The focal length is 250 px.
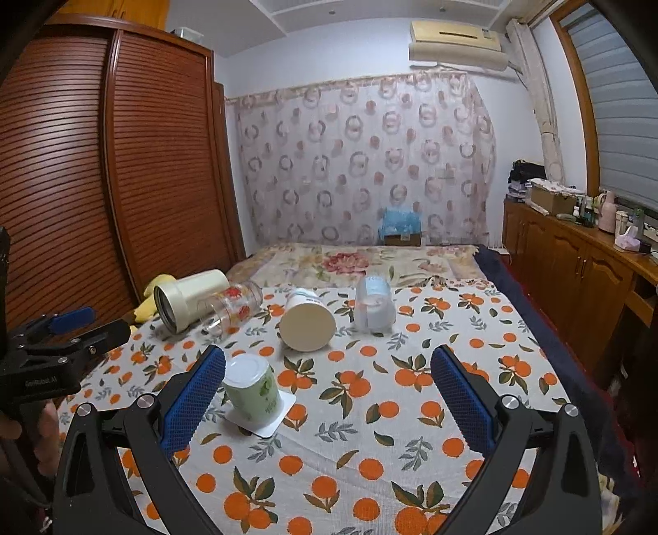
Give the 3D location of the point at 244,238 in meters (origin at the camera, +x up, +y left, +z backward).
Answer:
(0.400, 0.850, -2.464)

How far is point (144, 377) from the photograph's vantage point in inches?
11.01

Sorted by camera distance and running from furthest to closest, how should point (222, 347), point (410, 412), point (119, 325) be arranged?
1. point (222, 347)
2. point (410, 412)
3. point (119, 325)

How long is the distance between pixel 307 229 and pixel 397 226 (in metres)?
0.826

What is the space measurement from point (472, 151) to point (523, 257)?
38.15 inches

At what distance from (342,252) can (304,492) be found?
141.4cm

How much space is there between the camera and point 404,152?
6.192 ft

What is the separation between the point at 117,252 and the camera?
73.4cm

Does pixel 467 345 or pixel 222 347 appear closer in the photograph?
pixel 467 345

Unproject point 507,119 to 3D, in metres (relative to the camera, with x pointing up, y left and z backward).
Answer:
(1.400, -1.593, -1.478)

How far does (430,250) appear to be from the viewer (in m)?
1.425

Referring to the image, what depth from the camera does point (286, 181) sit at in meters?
2.206

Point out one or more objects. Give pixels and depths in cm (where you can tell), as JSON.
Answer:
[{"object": "green cup", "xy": [251, 390], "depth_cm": 20.1}, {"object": "sideboard", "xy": [576, 247]}]

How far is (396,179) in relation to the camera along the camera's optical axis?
78.94 inches

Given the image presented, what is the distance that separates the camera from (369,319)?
34.5 centimetres

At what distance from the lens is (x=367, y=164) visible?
2.009 meters

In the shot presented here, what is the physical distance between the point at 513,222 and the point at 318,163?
70.46 inches

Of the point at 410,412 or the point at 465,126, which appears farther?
the point at 465,126
